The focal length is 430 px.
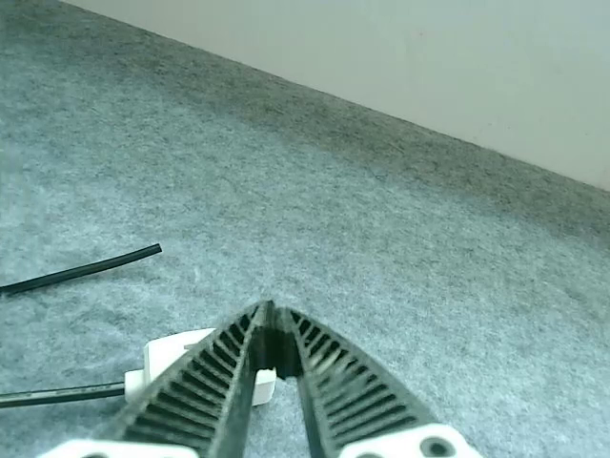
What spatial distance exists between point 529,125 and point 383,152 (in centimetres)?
15.4

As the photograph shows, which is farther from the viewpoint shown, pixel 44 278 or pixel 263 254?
pixel 263 254

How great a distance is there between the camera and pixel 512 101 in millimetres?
411

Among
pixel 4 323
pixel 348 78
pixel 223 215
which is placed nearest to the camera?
pixel 4 323

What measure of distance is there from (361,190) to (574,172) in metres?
0.254

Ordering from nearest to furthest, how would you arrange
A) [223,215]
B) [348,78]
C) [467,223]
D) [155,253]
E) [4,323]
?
1. [4,323]
2. [155,253]
3. [223,215]
4. [467,223]
5. [348,78]

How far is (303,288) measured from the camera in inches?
10.25

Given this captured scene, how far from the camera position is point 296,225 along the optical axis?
0.973ft

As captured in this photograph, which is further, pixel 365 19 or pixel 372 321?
pixel 365 19

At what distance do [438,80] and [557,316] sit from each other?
23.4 centimetres

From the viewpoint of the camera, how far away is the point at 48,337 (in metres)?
0.194

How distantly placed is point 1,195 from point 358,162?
253 millimetres

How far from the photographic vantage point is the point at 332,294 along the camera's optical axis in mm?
264

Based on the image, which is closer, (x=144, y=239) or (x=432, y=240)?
(x=144, y=239)

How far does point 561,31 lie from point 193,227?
342 mm

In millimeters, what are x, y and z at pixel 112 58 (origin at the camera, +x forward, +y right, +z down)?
(376, -177, -149)

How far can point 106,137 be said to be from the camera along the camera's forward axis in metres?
0.302

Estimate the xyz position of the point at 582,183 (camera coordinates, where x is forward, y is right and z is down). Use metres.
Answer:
(0.451, 0.278, -0.049)

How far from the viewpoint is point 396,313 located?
0.882 feet

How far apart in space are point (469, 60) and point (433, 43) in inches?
1.46

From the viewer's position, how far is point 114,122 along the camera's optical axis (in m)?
0.316

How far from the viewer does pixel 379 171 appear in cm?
37.1

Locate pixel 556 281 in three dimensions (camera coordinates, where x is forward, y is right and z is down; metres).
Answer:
(0.331, 0.183, 0.039)
